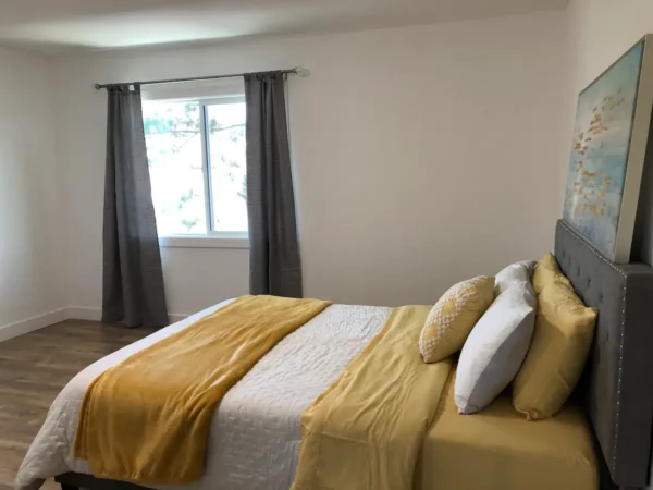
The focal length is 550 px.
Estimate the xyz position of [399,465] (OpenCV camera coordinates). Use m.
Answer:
(0.22, 0.66, 1.65)

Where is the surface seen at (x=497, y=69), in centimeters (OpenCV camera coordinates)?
(119, -122, 379)

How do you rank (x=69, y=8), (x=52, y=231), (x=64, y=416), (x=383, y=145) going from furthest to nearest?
(x=52, y=231) → (x=383, y=145) → (x=69, y=8) → (x=64, y=416)

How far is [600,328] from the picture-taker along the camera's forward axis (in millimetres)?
1632

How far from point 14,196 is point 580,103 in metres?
4.36

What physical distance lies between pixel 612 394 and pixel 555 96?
275 cm

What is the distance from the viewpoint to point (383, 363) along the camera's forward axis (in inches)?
86.4

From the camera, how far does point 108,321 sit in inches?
193

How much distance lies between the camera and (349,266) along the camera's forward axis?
14.1 feet

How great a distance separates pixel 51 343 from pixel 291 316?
2.55 metres

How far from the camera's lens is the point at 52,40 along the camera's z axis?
4227 millimetres

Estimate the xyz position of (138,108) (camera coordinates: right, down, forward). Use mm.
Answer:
(-1577, -1148, 4594)

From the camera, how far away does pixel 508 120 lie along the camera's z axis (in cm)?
382

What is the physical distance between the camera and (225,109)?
458cm

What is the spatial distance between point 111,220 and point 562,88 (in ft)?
12.0

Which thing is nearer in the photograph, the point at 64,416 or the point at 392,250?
the point at 64,416

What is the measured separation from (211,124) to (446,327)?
3164 mm

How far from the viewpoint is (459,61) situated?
3861 millimetres

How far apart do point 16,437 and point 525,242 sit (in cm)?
338

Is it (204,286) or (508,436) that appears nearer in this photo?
(508,436)

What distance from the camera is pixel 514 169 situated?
3.86 m

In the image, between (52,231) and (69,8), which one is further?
(52,231)

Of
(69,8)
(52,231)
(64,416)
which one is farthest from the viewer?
(52,231)
